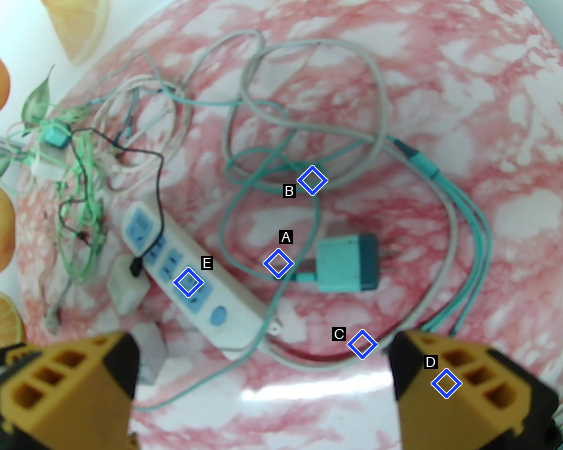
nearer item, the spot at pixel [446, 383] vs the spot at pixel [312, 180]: the spot at pixel [446, 383]
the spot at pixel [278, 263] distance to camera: 247 millimeters
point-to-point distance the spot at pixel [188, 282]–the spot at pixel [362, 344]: 157 millimeters
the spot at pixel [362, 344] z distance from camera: 208 millimeters
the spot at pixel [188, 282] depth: 247 millimeters
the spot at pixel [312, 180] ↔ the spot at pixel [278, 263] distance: 75 millimeters
